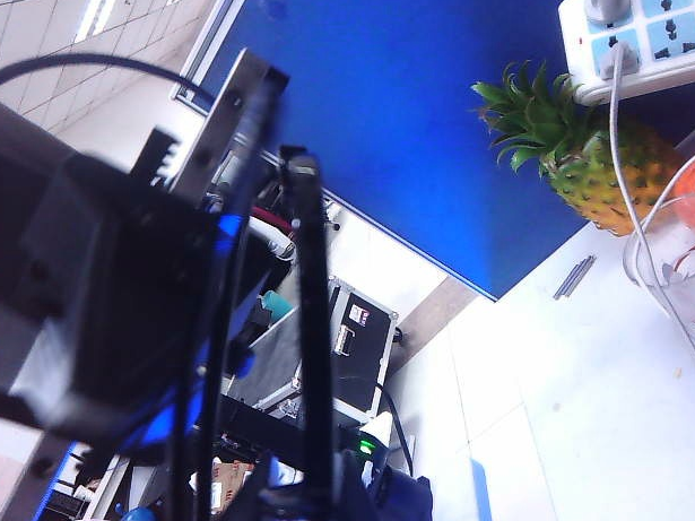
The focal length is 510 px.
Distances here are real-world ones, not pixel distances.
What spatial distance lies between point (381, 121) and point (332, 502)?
1.630 feet

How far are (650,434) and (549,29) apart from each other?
0.362 metres

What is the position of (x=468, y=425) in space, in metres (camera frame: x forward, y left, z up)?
(1.824, -0.428, -0.584)

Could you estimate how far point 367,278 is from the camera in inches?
140.80

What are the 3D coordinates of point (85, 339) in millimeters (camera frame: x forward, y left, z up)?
(92, 46, -14)

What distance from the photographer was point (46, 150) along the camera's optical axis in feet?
0.493

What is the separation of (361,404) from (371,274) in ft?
4.830

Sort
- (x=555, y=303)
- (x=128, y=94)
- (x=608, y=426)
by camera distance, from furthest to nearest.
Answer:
(x=128, y=94) → (x=555, y=303) → (x=608, y=426)

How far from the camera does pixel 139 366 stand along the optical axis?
0.315 ft

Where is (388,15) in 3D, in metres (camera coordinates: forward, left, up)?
(0.481, -0.038, 0.229)

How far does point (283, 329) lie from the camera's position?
2.695 metres

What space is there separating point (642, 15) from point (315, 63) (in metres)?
0.289

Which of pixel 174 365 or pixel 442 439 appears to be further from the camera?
pixel 442 439

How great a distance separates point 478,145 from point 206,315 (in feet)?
1.577

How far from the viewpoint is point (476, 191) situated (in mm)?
582

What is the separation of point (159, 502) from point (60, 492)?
2.603 ft

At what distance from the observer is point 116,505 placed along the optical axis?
3049mm

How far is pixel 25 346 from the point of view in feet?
0.425

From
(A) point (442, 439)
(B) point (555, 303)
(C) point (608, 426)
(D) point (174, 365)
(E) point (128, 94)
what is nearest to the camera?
(D) point (174, 365)

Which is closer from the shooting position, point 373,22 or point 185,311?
point 185,311

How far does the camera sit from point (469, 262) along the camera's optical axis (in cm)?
64.2

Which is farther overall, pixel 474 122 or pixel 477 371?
pixel 477 371

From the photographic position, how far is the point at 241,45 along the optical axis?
1.667ft
